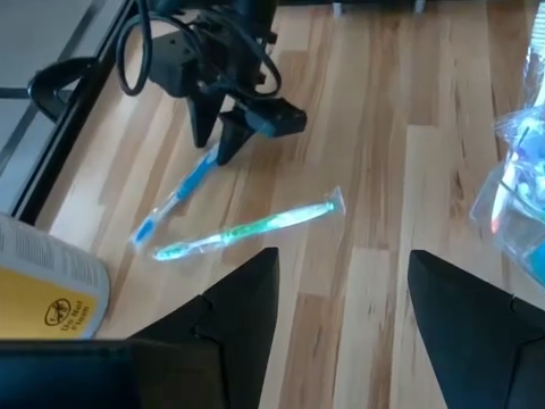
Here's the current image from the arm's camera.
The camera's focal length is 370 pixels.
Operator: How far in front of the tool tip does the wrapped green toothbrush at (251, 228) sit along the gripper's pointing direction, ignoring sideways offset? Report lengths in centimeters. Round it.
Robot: 25 centimeters
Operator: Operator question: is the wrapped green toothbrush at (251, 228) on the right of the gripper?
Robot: no
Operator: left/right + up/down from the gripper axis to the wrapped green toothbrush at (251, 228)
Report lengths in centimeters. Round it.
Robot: left: 7 centimeters, down: 9 centimeters
